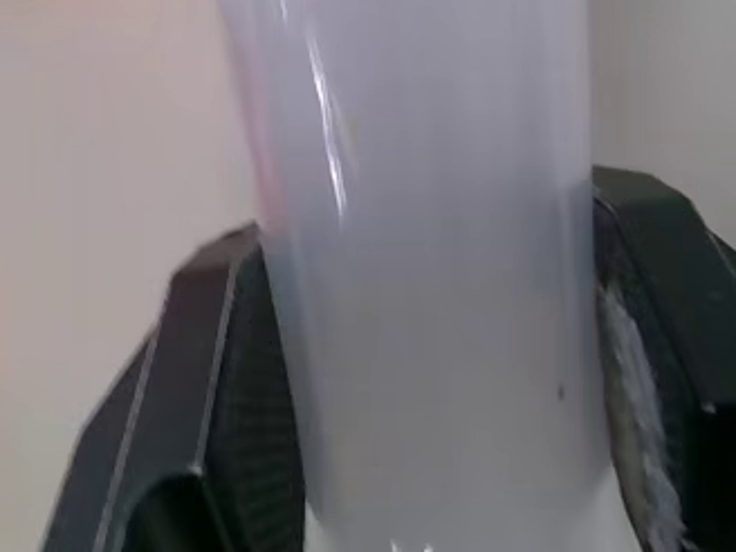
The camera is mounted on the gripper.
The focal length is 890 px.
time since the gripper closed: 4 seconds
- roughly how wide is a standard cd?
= a standard cd is about 12 centimetres across.
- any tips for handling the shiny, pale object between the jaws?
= grip it gently but firmly from both sides, since its smooth surface could slip.
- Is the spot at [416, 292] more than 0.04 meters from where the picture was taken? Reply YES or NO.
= YES
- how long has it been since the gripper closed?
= it's been 4 seconds since the gripper closed.
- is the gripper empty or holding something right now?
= holding something
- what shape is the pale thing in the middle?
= it's roughly a cylinder, like a tube.
